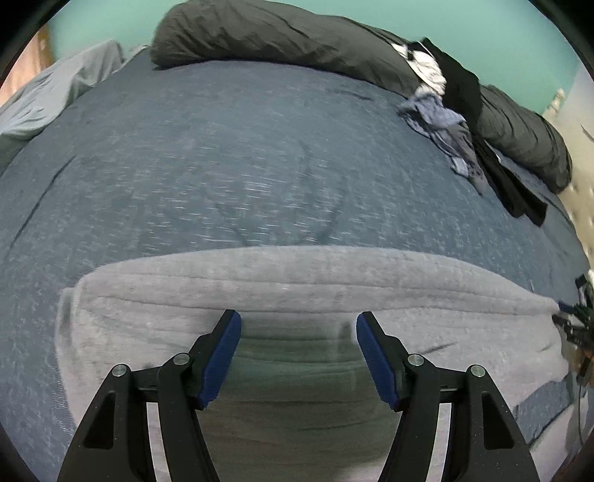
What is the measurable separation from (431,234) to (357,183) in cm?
10.1

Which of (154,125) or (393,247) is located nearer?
(393,247)

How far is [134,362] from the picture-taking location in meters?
0.11

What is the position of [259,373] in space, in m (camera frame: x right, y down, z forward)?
(-0.025, 0.080, 0.133)

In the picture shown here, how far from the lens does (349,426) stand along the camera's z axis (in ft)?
0.40

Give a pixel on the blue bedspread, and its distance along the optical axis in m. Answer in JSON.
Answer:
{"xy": [222, 167], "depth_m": 0.219}

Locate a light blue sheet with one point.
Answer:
(55, 92)

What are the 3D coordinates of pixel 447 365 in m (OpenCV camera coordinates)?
(0.126, 0.095, 0.142)

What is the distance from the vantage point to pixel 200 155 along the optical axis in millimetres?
226

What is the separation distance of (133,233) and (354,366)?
0.687 feet

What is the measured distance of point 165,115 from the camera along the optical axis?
0.873ft

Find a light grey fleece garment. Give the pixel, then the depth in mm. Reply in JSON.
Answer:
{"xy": [304, 285], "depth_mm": 154}

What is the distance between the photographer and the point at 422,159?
31.1 cm

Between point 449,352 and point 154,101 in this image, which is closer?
point 449,352

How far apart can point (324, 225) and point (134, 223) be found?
0.17 meters

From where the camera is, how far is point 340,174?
241 mm

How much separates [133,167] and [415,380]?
1.008ft

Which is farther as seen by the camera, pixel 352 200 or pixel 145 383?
pixel 352 200

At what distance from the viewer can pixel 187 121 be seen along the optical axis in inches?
10.28

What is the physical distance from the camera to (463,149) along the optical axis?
1.045 ft
